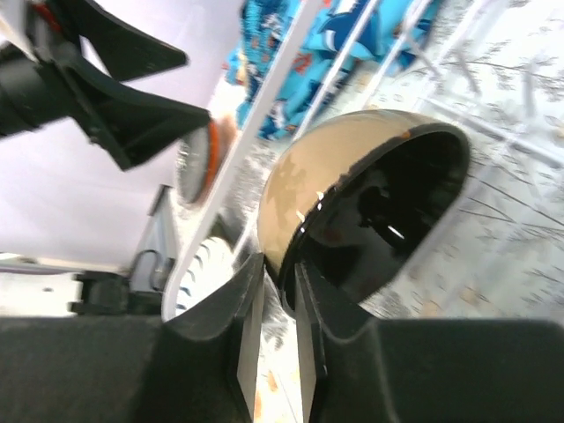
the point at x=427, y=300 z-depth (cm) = 21
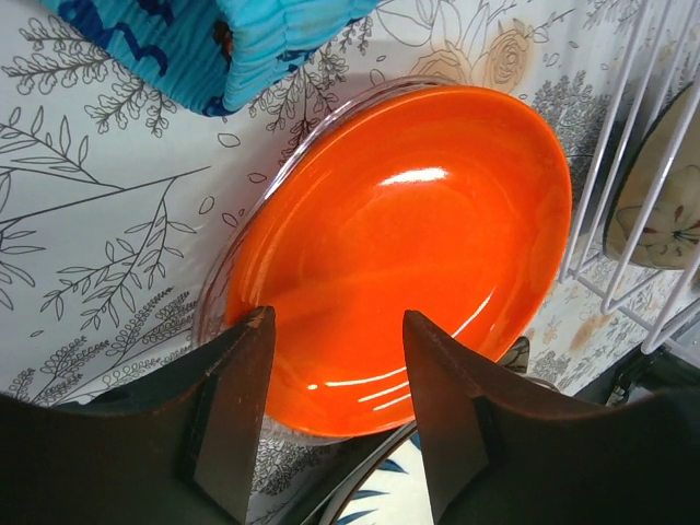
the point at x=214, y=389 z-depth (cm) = 8
